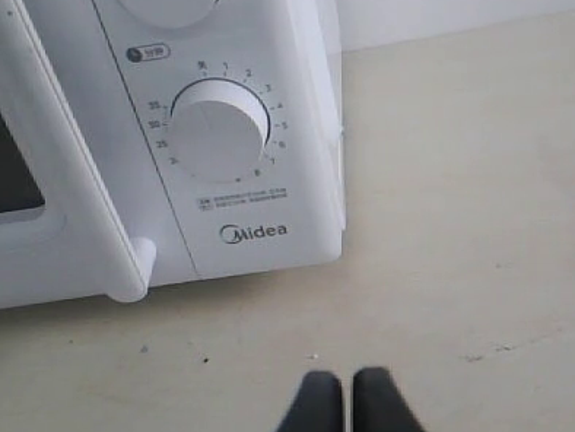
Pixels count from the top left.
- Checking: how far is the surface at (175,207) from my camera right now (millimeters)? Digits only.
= 377
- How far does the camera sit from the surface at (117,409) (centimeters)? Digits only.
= 37.1
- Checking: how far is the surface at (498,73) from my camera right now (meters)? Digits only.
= 0.579
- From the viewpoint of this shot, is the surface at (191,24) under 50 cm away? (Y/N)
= Y.
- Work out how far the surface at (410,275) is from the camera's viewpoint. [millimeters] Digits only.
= 402
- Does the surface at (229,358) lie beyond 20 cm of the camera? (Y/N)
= Y.
